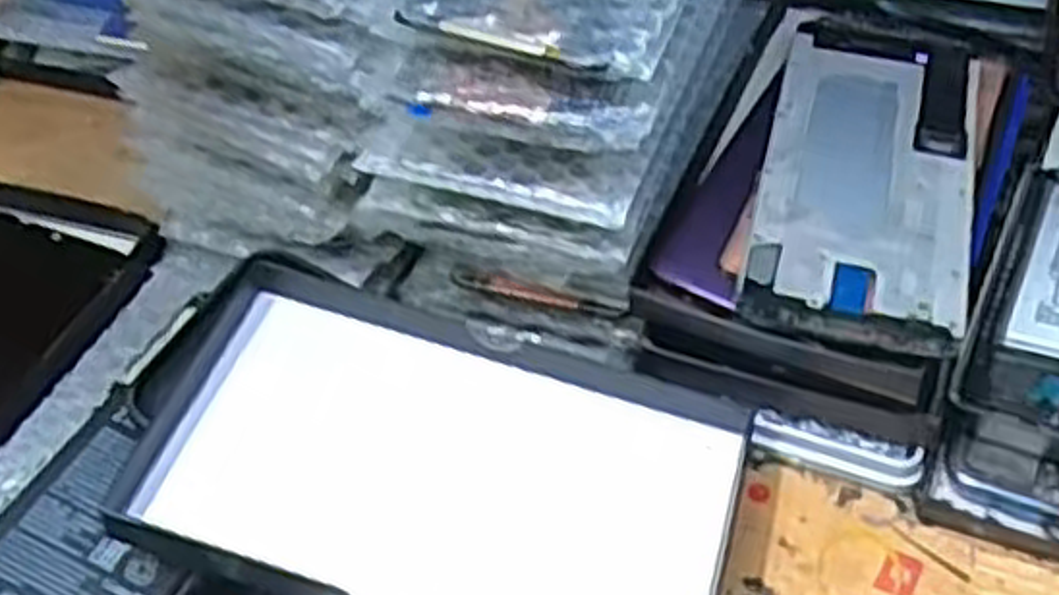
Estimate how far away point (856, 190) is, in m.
0.433
